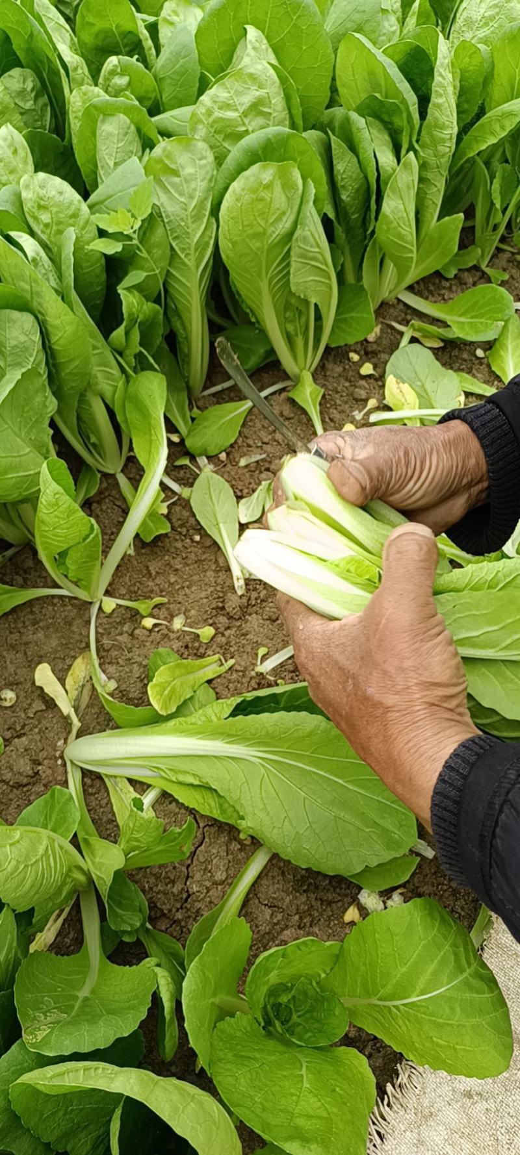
Operator: nearer the camera? the green leafy vegetable at pixel [218, 518] or the green leaf at pixel [270, 782]
Answer in a sentence.
Robot: The green leaf is the nearer one.
Operator: Quick check: the green leaf at pixel [270, 782] wider than 4 cm? (yes/no)
Robot: Yes.
Operator: Tell me the width of the green leafy vegetable at pixel [218, 518] in the real world. Answer in a sentence.
Robot: I'd put it at 2.8 cm.
Operator: How long do you think the white midrib at pixel [199, 749] is? Answer in a sentence.
Robot: My estimate is 20.5 cm.
